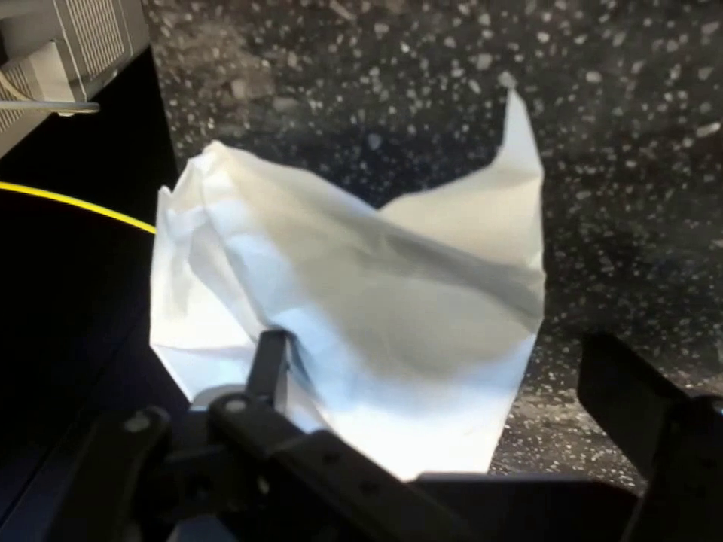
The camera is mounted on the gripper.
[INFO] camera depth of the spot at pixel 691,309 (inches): 6
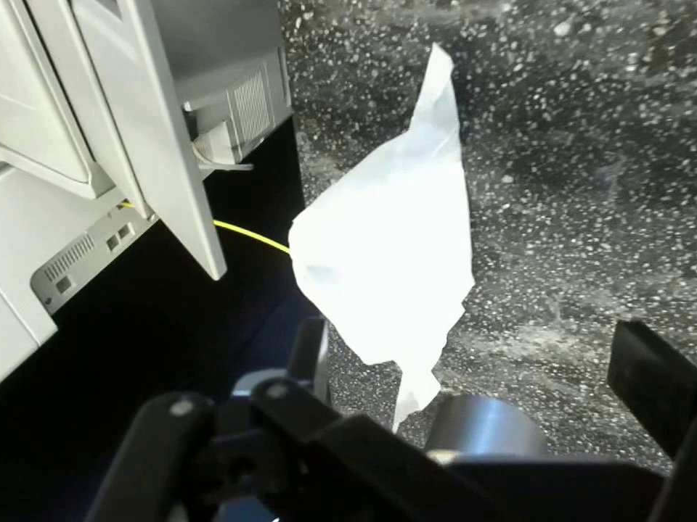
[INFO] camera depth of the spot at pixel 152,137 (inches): 11
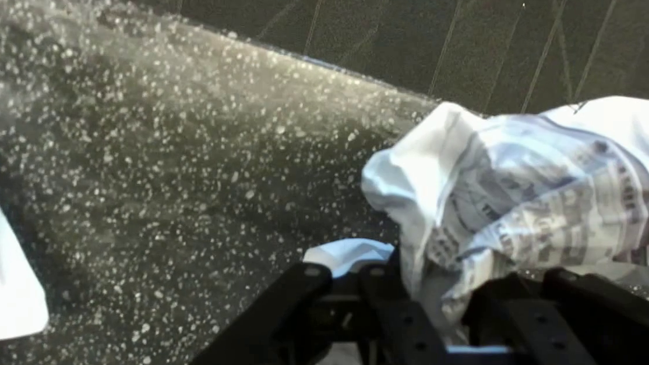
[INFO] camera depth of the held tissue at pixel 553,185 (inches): 5
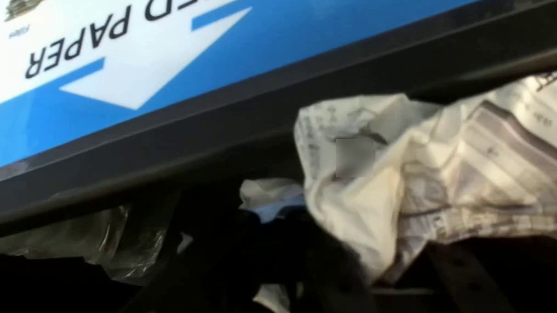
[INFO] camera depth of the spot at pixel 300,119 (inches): 4
